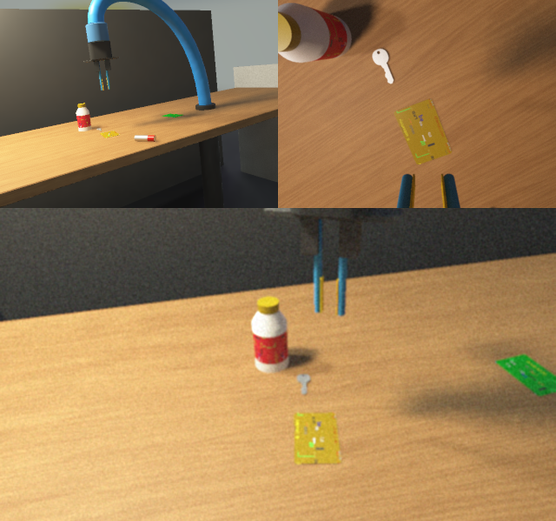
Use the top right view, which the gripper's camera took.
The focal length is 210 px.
**Seen from my wrist camera, is the bottle above or below my line, and how far, in m?**
0.090 up

**How far would the fingers have to move in a straight line to touch the key, in m? Just the number.**
0.173

**How much reach is still needed along the approach axis to get level with the card, in m? Just the number.**
0.154

**how far forward along the gripper's pointing direction is the bottle relative to the finger tips
In m, please. Just the number.**
0.065

